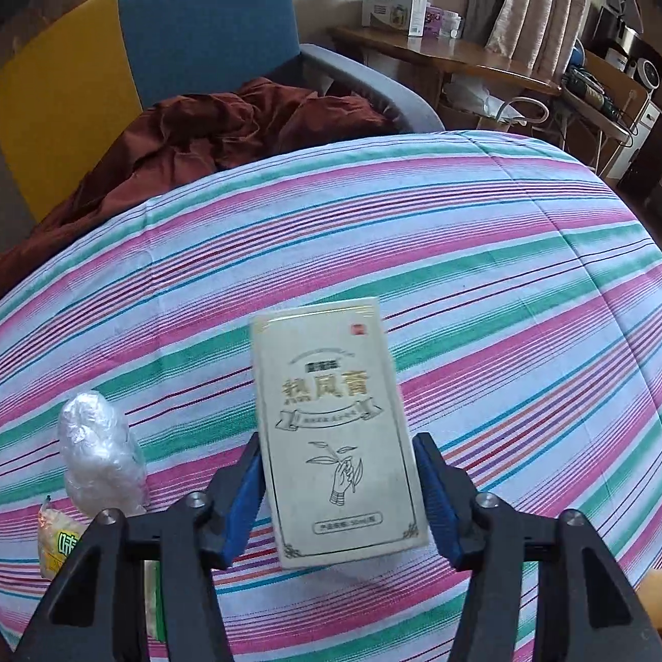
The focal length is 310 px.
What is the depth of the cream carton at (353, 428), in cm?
10.7
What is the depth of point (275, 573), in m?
0.125
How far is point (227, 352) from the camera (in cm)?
16.9
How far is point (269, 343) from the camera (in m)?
0.113
